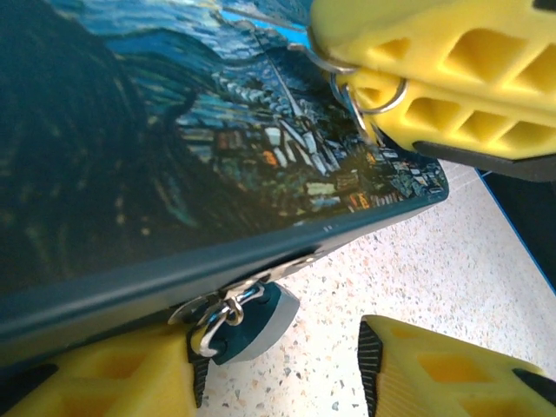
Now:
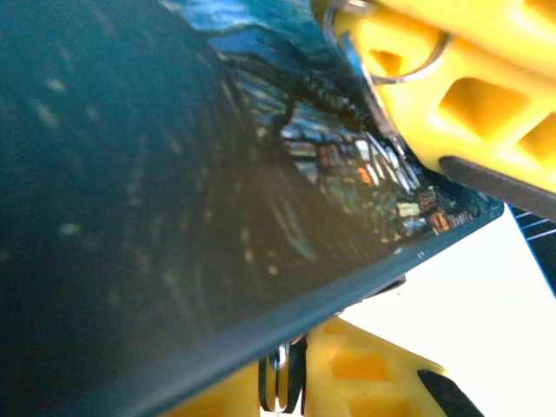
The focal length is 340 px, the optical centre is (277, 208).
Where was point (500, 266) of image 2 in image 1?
[460, 203]
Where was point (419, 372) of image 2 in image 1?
on the gripper
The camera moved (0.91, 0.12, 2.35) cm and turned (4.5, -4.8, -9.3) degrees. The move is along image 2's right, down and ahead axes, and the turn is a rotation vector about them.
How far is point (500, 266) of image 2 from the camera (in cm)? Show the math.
Match in image 1: (460, 203)
Lens distortion: small
Without the rotation = (460, 203) rotated by (-4.5, 4.8, 9.3) degrees = (496, 264)
Parallax in x = 496 - 500 = -4 px, too small to triangulate
Depth by eye: about 33.8 cm
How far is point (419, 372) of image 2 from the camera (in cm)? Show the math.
Match in image 1: it moves with the camera, so can't triangulate
Depth by eye: about 6.1 cm
